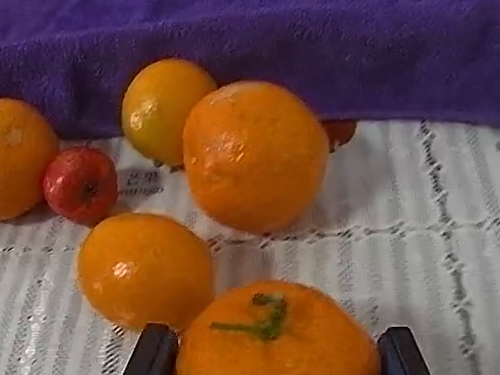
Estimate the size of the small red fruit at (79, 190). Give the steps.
True span ≈ 2.4 cm
Opposite edges: (79, 148), (79, 223)
Span in pixels = 223 - 148 = 75 px
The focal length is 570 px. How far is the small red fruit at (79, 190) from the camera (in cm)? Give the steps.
Distance from the camera = focal length · true span / span in pixels = 570 · 2.4 / 75 = 18.2 cm
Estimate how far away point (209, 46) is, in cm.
18.7
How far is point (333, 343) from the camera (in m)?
0.10
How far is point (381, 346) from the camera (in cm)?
10.7
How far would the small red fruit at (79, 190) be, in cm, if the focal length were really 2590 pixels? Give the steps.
Distance from the camera = focal length · true span / span in pixels = 2590 · 2.4 / 75 = 82.9 cm
